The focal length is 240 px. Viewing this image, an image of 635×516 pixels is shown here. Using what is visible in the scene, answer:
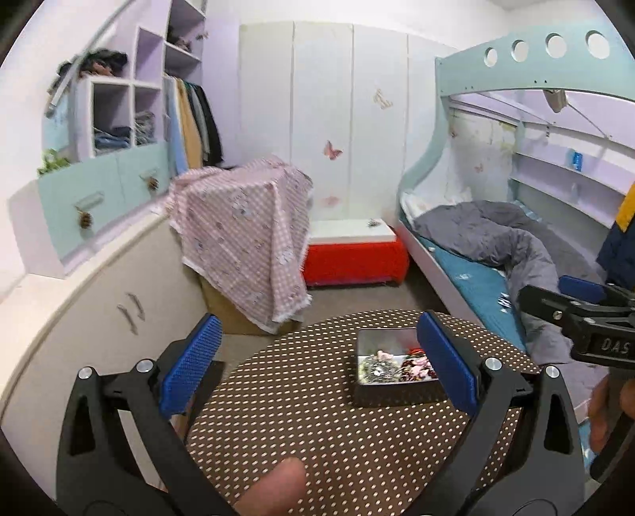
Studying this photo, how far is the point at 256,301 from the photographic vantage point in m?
1.087

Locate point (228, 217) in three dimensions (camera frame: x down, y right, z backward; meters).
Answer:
(-0.115, -0.373, -0.955)

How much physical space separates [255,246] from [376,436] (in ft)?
2.845

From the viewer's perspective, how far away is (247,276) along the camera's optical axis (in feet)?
3.427

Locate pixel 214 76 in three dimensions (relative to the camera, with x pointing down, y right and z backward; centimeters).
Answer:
(-106.8, -66.0, -117.6)

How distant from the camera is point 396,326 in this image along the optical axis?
40.6cm

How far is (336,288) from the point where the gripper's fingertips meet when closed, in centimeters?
153.1

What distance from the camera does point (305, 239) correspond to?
145.7cm

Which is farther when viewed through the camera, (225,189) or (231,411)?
(225,189)

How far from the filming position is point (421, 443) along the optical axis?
8.34 inches

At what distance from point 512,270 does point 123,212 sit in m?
1.674

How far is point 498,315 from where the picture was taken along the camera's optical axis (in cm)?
75.1

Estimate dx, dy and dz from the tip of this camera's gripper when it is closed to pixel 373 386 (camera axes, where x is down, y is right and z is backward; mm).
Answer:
(126, 63, -113)

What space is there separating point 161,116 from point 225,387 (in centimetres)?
115.4

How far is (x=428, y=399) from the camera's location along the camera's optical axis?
25.8 cm

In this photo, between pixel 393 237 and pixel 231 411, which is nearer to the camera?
pixel 231 411

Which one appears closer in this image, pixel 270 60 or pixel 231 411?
pixel 231 411

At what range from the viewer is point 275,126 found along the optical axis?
144.9 cm

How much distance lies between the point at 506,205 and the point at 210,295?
1994 millimetres

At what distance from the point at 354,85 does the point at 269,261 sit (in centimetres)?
124.1

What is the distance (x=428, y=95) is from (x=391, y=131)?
41.5 centimetres

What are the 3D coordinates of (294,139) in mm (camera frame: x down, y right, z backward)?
(-695, -161, -1499)

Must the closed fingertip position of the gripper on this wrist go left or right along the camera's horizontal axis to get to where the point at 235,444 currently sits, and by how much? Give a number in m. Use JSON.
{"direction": "left", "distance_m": 0.103}

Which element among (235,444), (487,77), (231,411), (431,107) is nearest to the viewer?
(235,444)

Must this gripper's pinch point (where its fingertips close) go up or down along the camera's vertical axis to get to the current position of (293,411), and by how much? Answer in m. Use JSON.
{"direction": "down", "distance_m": 0.184}

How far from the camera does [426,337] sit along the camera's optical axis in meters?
0.098

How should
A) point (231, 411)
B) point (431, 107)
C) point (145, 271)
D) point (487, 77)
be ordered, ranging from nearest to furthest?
point (231, 411)
point (145, 271)
point (487, 77)
point (431, 107)
